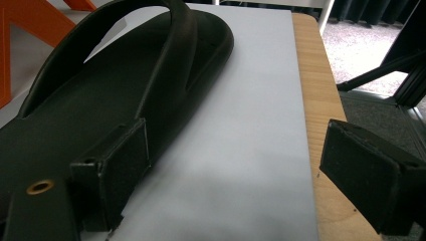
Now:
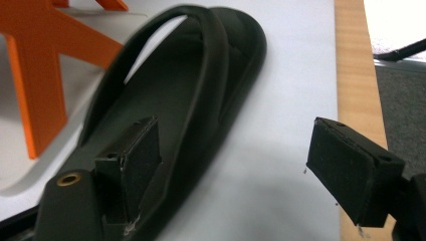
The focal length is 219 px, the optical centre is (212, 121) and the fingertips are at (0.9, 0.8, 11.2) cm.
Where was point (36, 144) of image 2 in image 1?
out of view
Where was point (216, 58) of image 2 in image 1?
[185, 36]
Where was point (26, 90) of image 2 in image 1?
out of view
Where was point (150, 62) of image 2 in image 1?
[115, 47]
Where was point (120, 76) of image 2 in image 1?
[79, 54]
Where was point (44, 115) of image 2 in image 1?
out of view
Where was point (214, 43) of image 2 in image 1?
[183, 22]
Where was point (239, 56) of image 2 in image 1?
[206, 46]
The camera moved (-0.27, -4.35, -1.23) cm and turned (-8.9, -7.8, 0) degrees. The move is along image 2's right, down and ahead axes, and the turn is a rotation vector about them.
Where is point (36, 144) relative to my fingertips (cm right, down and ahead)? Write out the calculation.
Match in image 1: out of view, so can't triangulate
Depth ≈ 17.3 cm
Right of the camera = (x - centre x) × depth / focal length = (36 - 212) × 17.3 / 219 = -13.9 cm
Down from the camera = (y - centre y) × depth / focal length = (144 - 121) × 17.3 / 219 = 1.8 cm
From the fingertips = (right, down, depth) - fingertips = (-13.9, 1.8, 17.3) - (0.9, 0.8, 11.2) = (-14.8, 1.0, 6.1) cm
Is that point where the fingertips would close? no
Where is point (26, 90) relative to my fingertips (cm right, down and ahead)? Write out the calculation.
Match in image 1: out of view, so can't triangulate
Depth ≈ 15.9 cm
Right of the camera = (x - centre x) × depth / focal length = (26 - 212) × 15.9 / 219 = -13.5 cm
Down from the camera = (y - centre y) × depth / focal length = (90 - 121) × 15.9 / 219 = -2.3 cm
From the fingertips = (right, down, depth) - fingertips = (-13.5, -2.3, 15.9) - (0.9, 0.8, 11.2) = (-14.4, -3.1, 4.7) cm
Is that point where the fingertips would close? no
